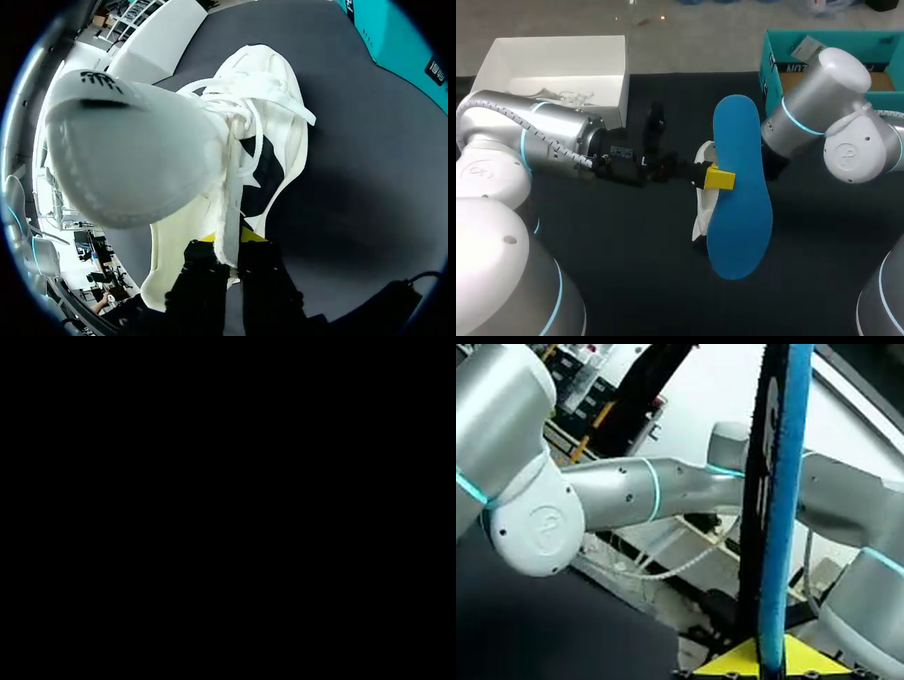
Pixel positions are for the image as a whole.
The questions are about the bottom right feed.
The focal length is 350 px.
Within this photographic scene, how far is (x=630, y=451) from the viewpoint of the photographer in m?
2.814

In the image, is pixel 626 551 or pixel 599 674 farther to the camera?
pixel 626 551

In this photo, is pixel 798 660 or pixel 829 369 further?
pixel 829 369

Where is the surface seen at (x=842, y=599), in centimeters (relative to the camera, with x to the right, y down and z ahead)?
(14.9, 8.4, 29.3)

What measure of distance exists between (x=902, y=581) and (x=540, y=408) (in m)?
0.344

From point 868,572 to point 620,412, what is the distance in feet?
7.519

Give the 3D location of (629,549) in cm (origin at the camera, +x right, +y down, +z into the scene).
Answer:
(-50.6, 36.2, 336.2)

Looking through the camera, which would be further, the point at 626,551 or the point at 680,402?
the point at 626,551

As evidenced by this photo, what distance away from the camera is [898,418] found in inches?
107.23

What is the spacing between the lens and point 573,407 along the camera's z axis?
276.3 cm

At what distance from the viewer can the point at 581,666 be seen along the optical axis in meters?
0.609

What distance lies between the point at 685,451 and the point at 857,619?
2955 mm

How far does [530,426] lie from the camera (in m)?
0.259

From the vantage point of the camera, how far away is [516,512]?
0.266 metres

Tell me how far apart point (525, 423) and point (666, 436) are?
2943 mm

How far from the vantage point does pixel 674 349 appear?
2.138 meters

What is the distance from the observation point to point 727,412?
10.217 feet

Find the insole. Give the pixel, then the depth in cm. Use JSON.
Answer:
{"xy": [780, 482], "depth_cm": 8.3}
